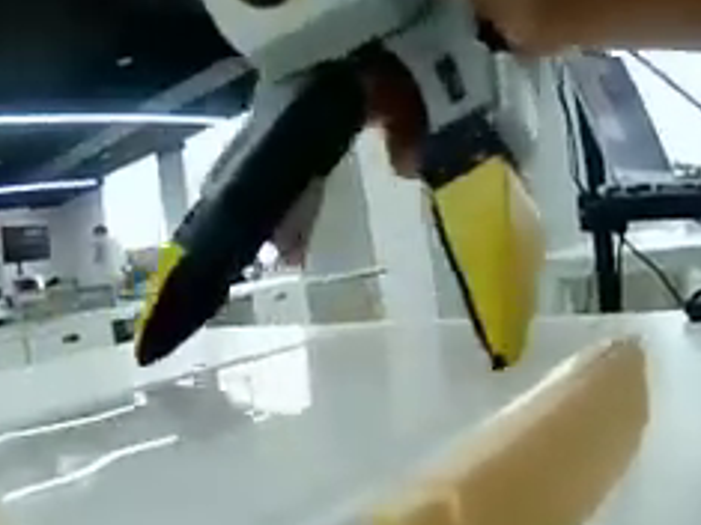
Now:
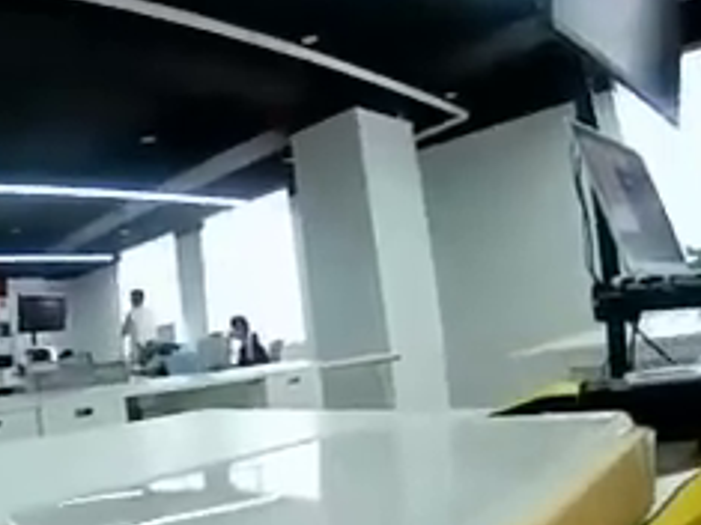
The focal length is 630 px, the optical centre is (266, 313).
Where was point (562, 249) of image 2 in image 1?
[546, 158]
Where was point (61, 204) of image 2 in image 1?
[40, 132]
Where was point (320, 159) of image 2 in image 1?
hidden
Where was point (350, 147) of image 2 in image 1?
hidden
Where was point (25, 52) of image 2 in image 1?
out of view
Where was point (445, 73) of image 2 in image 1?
out of view
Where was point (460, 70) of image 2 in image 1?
out of view
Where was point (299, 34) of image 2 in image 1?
out of view
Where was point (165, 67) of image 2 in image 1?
out of view
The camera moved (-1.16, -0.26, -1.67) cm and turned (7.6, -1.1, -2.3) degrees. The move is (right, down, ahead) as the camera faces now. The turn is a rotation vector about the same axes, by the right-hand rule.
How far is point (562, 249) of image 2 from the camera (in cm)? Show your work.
Match in image 1: (546, 158)
Lens distortion: too large to triangulate
Depth by eye ≈ 464.6 cm
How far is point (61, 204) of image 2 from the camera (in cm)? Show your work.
Match in image 1: (40, 132)
Lens distortion: too large to triangulate
Depth by eye ≈ 568.8 cm
